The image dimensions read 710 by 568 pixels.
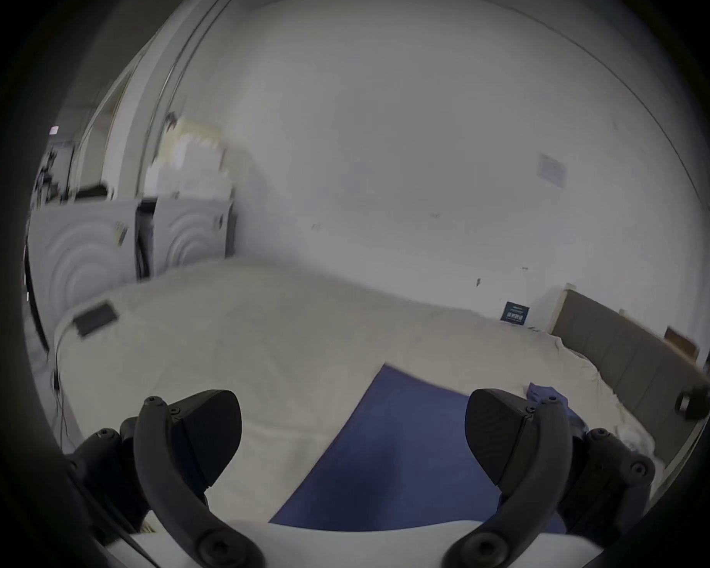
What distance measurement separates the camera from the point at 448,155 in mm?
985

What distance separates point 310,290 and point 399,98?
1.193 m

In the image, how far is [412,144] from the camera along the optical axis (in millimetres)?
1013

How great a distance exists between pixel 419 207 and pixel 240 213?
1166 mm

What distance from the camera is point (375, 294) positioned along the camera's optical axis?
1125 millimetres

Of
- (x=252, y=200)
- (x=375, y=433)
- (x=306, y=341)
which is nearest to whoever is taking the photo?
(x=375, y=433)

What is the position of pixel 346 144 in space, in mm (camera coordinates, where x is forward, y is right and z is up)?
(1088, -48, 796)

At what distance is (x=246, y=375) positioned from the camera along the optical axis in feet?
1.347

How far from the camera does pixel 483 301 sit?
1121mm

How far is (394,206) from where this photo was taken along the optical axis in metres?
1.122

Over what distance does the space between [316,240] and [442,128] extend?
3.227 ft

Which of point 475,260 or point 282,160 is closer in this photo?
point 475,260

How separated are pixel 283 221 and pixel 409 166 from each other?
32.00 inches

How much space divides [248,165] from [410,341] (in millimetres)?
1467

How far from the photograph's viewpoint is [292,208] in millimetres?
1251

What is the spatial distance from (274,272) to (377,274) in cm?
56.0

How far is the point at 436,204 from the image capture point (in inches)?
42.07

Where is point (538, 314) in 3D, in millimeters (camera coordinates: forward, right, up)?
(1045, 1149, -190)

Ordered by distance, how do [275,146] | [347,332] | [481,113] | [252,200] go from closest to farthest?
[347,332], [481,113], [275,146], [252,200]

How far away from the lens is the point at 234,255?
4.686 ft

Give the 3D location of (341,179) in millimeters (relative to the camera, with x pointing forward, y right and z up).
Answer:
(1147, -74, 590)

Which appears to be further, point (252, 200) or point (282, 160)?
point (252, 200)

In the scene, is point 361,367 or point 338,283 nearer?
point 361,367
